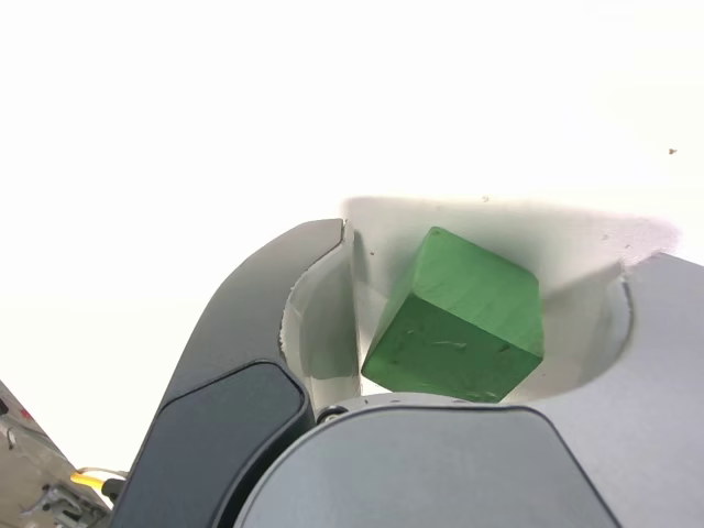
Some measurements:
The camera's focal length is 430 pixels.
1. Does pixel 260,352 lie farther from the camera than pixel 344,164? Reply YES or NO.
NO
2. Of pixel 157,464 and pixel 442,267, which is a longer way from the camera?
pixel 442,267
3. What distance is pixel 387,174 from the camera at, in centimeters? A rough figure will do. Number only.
14
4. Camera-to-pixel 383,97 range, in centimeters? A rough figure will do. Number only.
12
